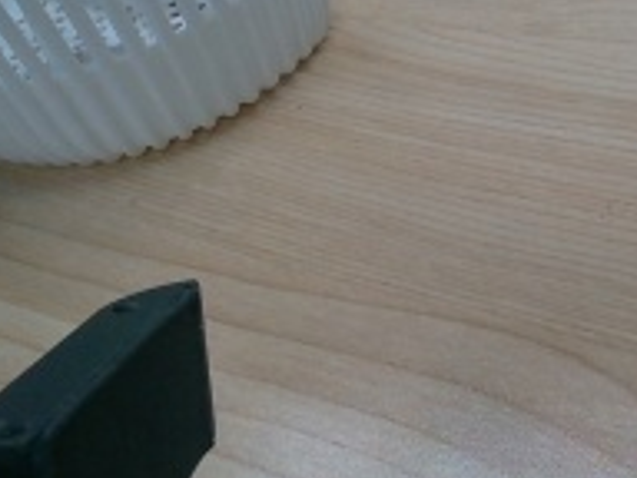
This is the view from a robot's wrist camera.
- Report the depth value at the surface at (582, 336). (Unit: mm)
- 133 millimeters
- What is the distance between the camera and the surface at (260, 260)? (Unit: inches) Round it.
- 7 inches
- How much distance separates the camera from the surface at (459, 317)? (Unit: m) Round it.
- 0.15 meters
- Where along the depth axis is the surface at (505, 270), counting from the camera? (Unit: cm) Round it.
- 15 centimeters
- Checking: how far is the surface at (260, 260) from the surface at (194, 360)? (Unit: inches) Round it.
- 3 inches
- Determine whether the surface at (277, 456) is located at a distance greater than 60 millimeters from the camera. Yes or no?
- yes
